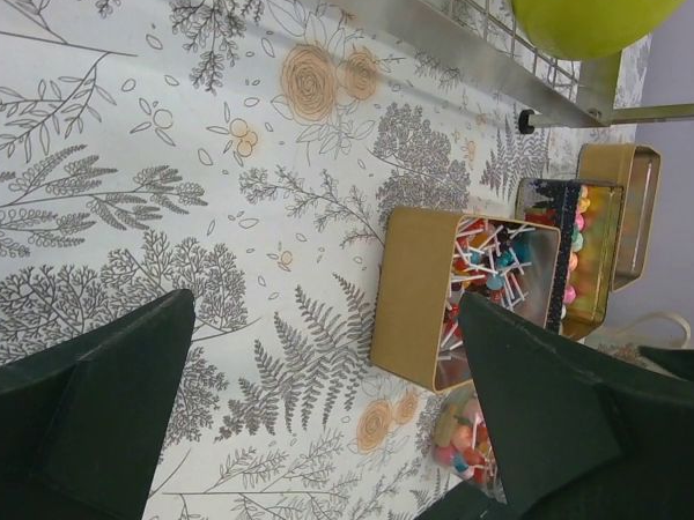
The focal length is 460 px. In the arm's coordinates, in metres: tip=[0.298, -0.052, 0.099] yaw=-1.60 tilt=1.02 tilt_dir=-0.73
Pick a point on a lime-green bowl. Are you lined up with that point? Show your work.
Lime-green bowl: at (578, 12)
Where the gripper would land if lowered vertically: (194, 265)
Offset right in the image ≈ 0.187 m
Offset up in the image ≈ 0.132 m
Image right, in the arm's axes = (cos(yaw), sin(yaw)) = (cos(-1.60), sin(-1.60)) = (-0.029, -1.000)
Image up, in the arm's axes = (-sin(yaw), cos(yaw)) = (1.000, -0.029)
Move = offset right × image right + offset up × image up = 0.187 × (-0.029, -1.000) + 0.132 × (1.000, -0.029) = (0.127, -0.191) m
New position = tip + move = (0.298, -0.052) + (0.127, -0.191) = (0.425, -0.243) m
Distance to move = √(0.127² + (-0.191)²) = 0.229 m
Lined up (within 0.02 m)? 0.229 ≥ 0.02, so no
